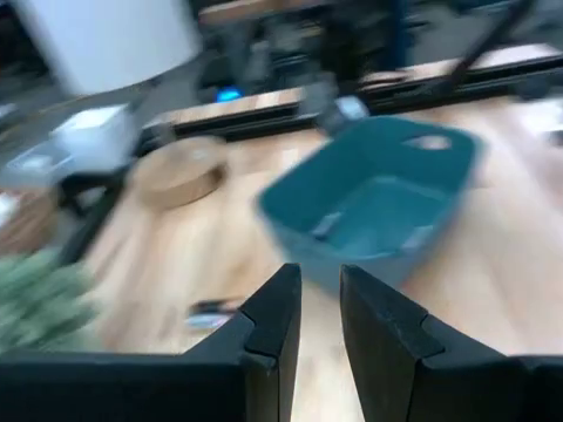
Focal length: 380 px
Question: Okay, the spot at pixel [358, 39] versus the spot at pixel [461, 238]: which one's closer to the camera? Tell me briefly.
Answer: Going with the spot at pixel [461, 238].

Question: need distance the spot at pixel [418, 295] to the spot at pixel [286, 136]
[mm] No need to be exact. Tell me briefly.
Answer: Somewhere around 359 millimetres.

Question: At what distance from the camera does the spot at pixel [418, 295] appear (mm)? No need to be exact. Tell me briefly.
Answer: Estimated at 327 millimetres.

